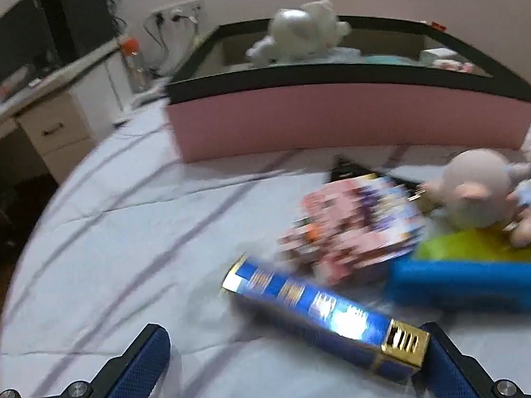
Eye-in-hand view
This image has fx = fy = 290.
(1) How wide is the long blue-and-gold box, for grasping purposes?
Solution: 2.1 cm
